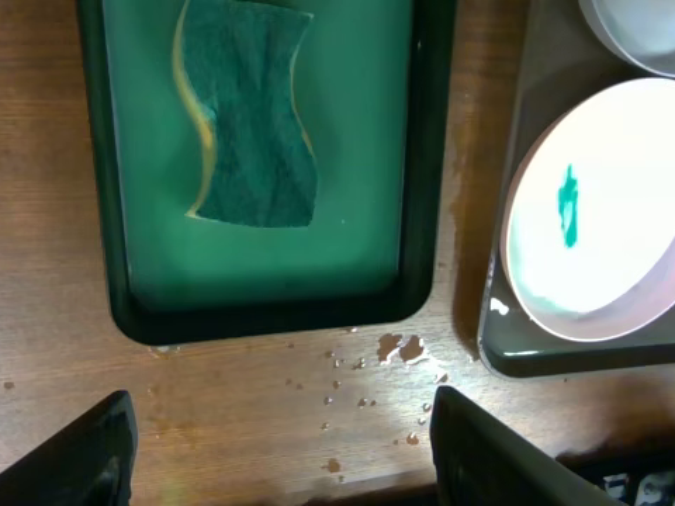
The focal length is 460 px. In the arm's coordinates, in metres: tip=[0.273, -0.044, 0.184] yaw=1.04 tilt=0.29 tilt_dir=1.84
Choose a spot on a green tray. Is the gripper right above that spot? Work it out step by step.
Green tray: pixel (211, 280)
Going straight down, the gripper lands at: (220, 230)
Gap right in the image ≈ -0.005 m
Gap up in the image ≈ -0.032 m
Image right, in the arm's axes = (cos(yaw), sin(yaw)) = (cos(1.04), sin(1.04)) = (0.506, 0.862)
Image up, in the arm's axes = (-sin(yaw), cos(yaw)) = (-0.862, 0.506)
Move = gap right × image right + gap up × image up = -0.005 × (0.506, 0.862) + (-0.032) × (-0.862, 0.506) = (0.025, -0.021) m
Target = tip + move = (0.273, -0.044) + (0.025, -0.021) = (0.298, -0.065) m
Length of the move = √(0.025² + (-0.021)²) = 0.033 m
Lined up (within 0.02 m)? 0.033 ≥ 0.02, so no
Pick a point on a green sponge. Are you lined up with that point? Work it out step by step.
Green sponge: pixel (236, 42)
Going straight down, the gripper lands at: (220, 230)
Gap right in the image ≈ 0.009 m
Gap up in the image ≈ 0.101 m
Image right, in the arm's axes = (cos(yaw), sin(yaw)) = (cos(1.04), sin(1.04)) = (0.506, 0.862)
Image up, in the arm's axes = (-sin(yaw), cos(yaw)) = (-0.862, 0.506)
Move = gap right × image right + gap up × image up = 0.009 × (0.506, 0.862) + 0.101 × (-0.862, 0.506) = (-0.083, 0.059) m
Target = tip + move = (0.273, -0.044) + (-0.083, 0.059) = (0.190, 0.015) m
Length of the move = √((-0.083)² + 0.059²) = 0.102 m
Lined up (within 0.02 m)? 0.102 ≥ 0.02, so no
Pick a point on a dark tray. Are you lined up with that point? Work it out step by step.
Dark tray: pixel (568, 69)
Going straight down, the gripper lands at: (220, 230)
Gap right in the image ≈ 0.234 m
Gap up in the image ≈ 0.103 m
Image right, in the arm's axes = (cos(yaw), sin(yaw)) = (cos(1.04), sin(1.04)) = (0.506, 0.862)
Image up, in the arm's axes = (-sin(yaw), cos(yaw)) = (-0.862, 0.506)
Move = gap right × image right + gap up × image up = 0.234 × (0.506, 0.862) + 0.103 × (-0.862, 0.506) = (0.030, 0.254) m
Target = tip + move = (0.273, -0.044) + (0.030, 0.254) = (0.303, 0.210) m
Length of the move = √(0.030² + 0.254²) = 0.256 m
Lined up (within 0.02 m)? 0.256 ≥ 0.02, so no
